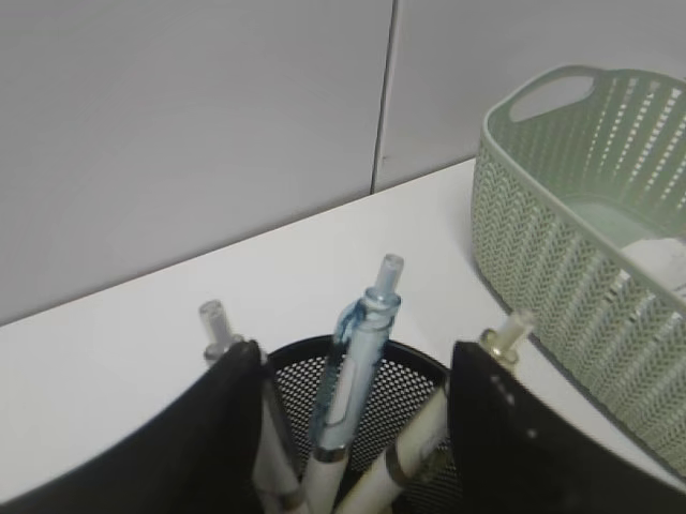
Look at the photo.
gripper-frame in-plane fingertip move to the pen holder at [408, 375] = right by 0.017 metres / down by 0.020 metres
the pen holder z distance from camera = 0.155 metres
